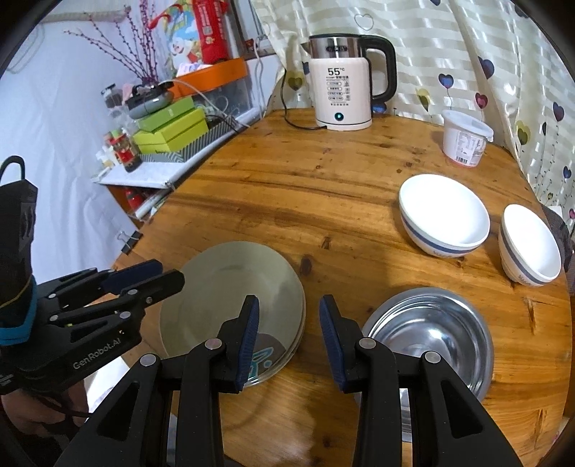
(1) Is there a white electric kettle in this image?
Solution: Yes
(2) What's the camera depth reading for the surface at (296, 190), in cm? Number only.
Solution: 33.6
(3) Find a white plastic tub. Give the pixel, then the depth in cm.
Solution: (463, 138), 27.5 centimetres
(4) Locate the table with one point.
Solution: (306, 179)
